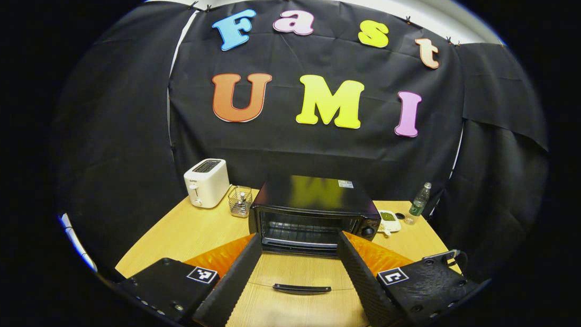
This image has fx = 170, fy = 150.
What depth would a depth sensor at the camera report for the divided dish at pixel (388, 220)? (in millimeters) The divided dish at pixel (388, 220) sits about 566 millimeters away.
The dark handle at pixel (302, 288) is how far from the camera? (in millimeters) Approximately 308 millimeters.
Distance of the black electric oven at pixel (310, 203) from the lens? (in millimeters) The black electric oven at pixel (310, 203) sits about 418 millimeters away.
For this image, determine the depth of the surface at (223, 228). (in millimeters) I'd say 527 millimeters.
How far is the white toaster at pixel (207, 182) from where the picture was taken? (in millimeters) That's 592 millimeters.
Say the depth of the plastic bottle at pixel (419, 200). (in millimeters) 507 millimeters, roughly.
